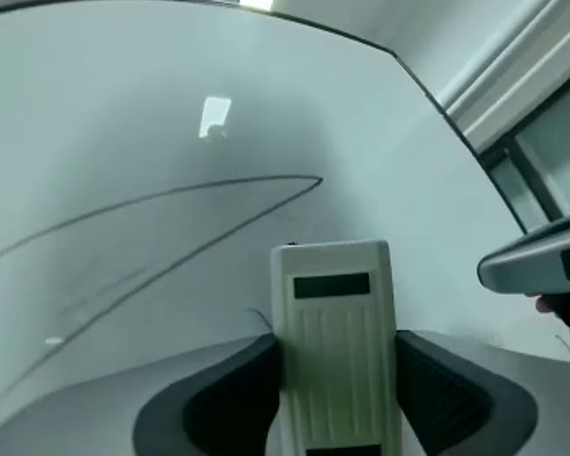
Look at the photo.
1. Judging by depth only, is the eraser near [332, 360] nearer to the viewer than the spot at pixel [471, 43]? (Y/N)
Y
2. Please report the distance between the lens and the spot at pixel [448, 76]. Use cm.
136.1
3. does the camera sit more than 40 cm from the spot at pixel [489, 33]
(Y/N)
Y
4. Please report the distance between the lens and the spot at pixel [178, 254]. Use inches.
6.2
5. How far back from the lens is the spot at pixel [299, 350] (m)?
0.092
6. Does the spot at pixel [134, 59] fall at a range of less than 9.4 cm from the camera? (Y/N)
N
